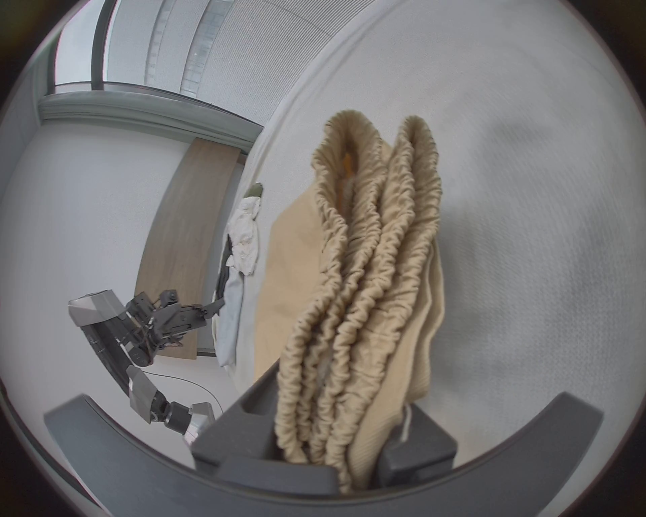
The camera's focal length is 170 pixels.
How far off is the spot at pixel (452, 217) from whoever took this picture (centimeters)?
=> 8 centimeters
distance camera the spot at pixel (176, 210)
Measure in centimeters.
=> 86 centimeters
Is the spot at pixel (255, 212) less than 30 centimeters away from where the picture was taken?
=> no
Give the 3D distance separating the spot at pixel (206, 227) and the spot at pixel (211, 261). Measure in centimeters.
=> 22 centimeters
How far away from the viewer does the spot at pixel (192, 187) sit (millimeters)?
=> 942 millimeters
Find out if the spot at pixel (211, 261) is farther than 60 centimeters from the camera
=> yes
